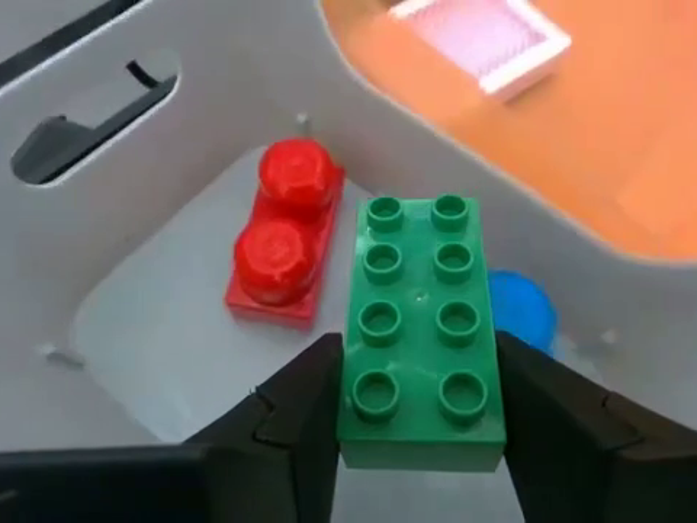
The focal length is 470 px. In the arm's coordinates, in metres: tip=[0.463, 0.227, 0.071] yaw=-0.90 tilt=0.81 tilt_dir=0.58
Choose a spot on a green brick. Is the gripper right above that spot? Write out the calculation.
Green brick: at (421, 327)
Going straight down, the gripper lands at: (414, 348)
Error right in the picture ≈ -0.001 m
Error up in the picture ≈ 0.000 m
Picture right, in the arm's axes = (cos(yaw), sin(yaw)) = (cos(-0.90), sin(-0.90)) = (0.622, -0.783)
Picture up, in the arm's axes = (-sin(yaw), cos(yaw)) = (0.783, 0.622)
Move = error right × picture right + error up × picture up = -0.001 × (0.622, -0.783) + 0.000 × (0.783, 0.622) = (-0.001, 0.001) m
Target = tip + move = (0.463, 0.227) + (-0.001, 0.001) = (0.462, 0.228) m
Length of the move = √((-0.001)² + 0.001²) = 0.001 m
Lined up (within 0.02 m)? 0.001 < 0.02, so yes
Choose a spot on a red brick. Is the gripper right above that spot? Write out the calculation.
Red brick: at (283, 230)
Going straight down, the gripper lands at: (414, 348)
Error right in the picture ≈ -0.035 m
Error up in the picture ≈ 0.046 m
Picture right, in the arm's axes = (cos(yaw), sin(yaw)) = (cos(-0.90), sin(-0.90)) = (0.622, -0.783)
Picture up, in the arm's axes = (-sin(yaw), cos(yaw)) = (0.783, 0.622)
Move = error right × picture right + error up × picture up = -0.035 × (0.622, -0.783) + 0.046 × (0.783, 0.622) = (0.014, 0.056) m
Target = tip + move = (0.463, 0.227) + (0.014, 0.056) = (0.477, 0.283) m
Length of the move = √(0.014² + 0.056²) = 0.058 m
Lined up (within 0.02 m)? 0.058 ≥ 0.02, so no
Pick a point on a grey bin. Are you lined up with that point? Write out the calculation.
Grey bin: at (121, 314)
Going straight down, the gripper lands at: (414, 348)
Error right in the picture ≈ -0.095 m
Error up in the picture ≈ 0.028 m
Picture right, in the arm's axes = (cos(yaw), sin(yaw)) = (cos(-0.90), sin(-0.90)) = (0.622, -0.783)
Picture up, in the arm's axes = (-sin(yaw), cos(yaw)) = (0.783, 0.622)
Move = error right × picture right + error up × picture up = -0.095 × (0.622, -0.783) + 0.028 × (0.783, 0.622) = (-0.037, 0.092) m
Target = tip + move = (0.463, 0.227) + (-0.037, 0.092) = (0.426, 0.319) m
Length of the move = √((-0.037)² + 0.092²) = 0.099 m
Lined up (within 0.02 m)? 0.099 ≥ 0.02, so no
